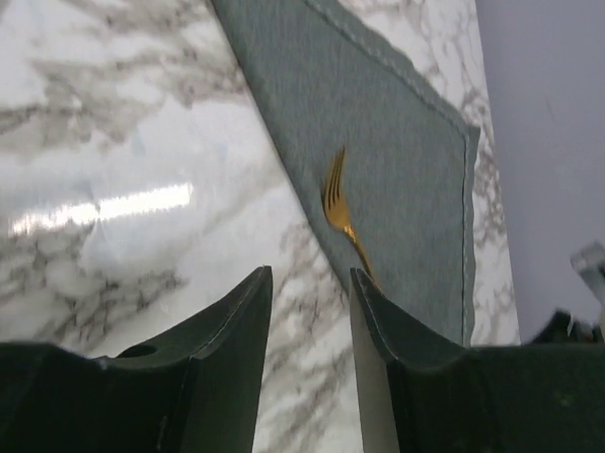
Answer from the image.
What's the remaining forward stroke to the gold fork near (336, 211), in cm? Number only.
13.1
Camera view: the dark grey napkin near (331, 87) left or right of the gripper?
right
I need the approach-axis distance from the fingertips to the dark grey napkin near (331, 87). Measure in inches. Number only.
8.4
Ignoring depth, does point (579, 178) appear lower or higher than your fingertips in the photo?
higher
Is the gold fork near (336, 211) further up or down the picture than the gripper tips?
up
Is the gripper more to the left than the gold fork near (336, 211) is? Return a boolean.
true
